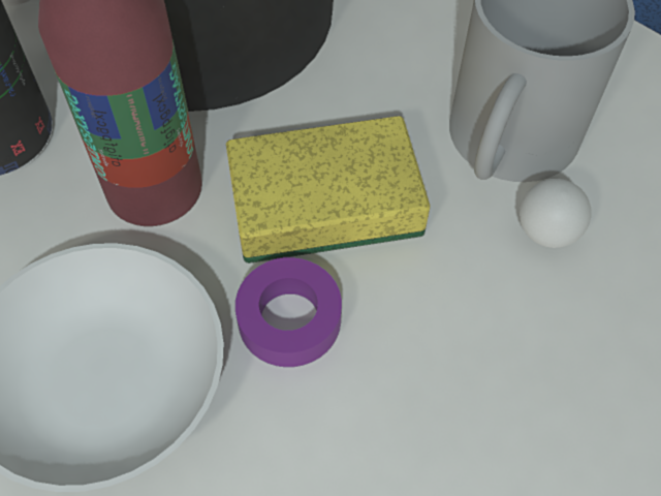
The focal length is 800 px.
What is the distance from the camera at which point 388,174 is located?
1.525 feet

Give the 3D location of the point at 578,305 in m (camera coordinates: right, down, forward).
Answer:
(0.141, 0.032, 0.456)

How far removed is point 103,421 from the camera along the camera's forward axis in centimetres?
41.3

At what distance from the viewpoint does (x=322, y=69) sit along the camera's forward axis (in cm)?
54.9

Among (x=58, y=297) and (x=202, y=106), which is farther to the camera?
(x=202, y=106)

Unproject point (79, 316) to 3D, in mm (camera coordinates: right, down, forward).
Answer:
(-140, 38, 443)

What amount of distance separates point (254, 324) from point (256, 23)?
184 mm

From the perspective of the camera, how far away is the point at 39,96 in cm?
49.3

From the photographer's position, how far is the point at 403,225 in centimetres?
46.3

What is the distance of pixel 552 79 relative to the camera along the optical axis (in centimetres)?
42.3

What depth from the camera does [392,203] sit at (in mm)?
454

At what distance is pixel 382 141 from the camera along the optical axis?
478 millimetres

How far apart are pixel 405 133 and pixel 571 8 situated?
0.404 feet

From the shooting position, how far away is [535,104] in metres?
0.441

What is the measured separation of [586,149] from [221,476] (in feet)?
0.996

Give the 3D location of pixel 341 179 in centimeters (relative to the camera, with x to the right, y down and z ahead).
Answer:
(0.6, -4.0, 46.3)

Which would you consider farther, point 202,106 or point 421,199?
point 202,106

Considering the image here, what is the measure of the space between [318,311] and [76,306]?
0.135m

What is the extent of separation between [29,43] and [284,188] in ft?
0.780

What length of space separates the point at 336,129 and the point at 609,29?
16.7cm
